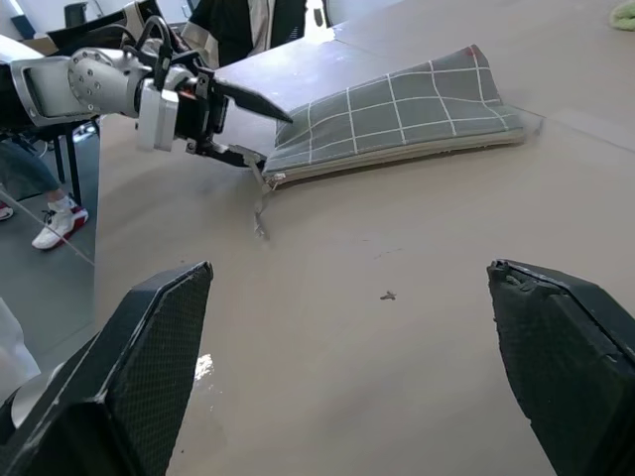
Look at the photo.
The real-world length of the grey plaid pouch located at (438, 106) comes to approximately 193 mm.
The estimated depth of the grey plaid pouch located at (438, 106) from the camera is 318 mm.
